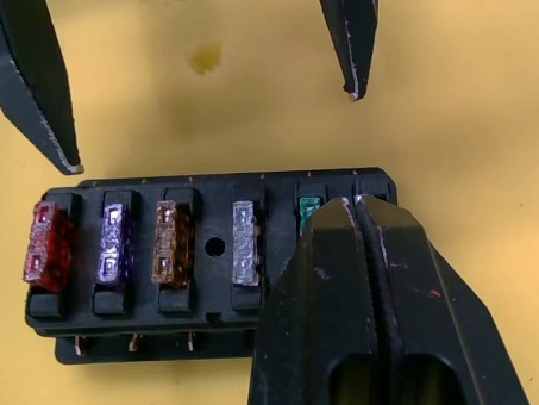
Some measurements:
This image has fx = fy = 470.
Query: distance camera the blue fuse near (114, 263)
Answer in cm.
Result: 10.5 cm
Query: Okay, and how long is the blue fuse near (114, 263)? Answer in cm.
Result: 1.9 cm
